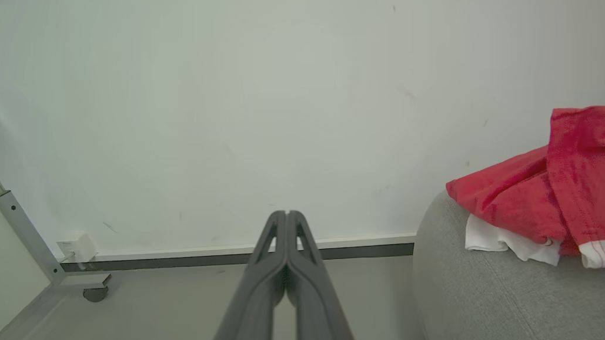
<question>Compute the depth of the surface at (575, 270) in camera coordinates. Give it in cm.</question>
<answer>Its depth is about 24.9 centimeters.</answer>
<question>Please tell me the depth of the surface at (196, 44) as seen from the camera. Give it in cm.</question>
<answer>That's 63.2 centimeters.</answer>
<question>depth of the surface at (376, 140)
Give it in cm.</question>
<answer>Approximately 67.3 centimeters.</answer>
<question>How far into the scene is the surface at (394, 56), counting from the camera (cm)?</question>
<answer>Looks like 60.3 centimeters.</answer>
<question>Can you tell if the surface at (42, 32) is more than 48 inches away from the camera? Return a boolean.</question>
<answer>False</answer>
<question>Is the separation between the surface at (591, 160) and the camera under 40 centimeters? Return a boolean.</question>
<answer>True</answer>
